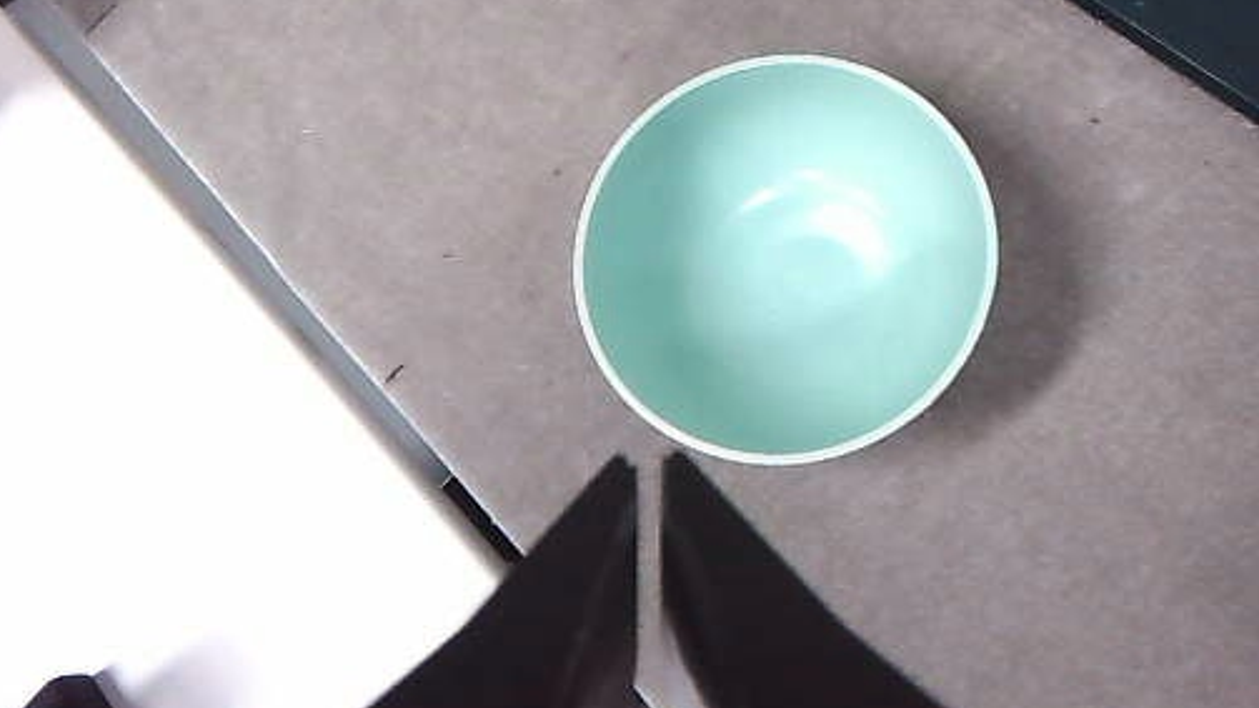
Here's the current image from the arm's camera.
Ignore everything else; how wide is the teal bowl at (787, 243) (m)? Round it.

Approximately 0.12 m.

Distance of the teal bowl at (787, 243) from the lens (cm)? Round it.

Looks like 37 cm.

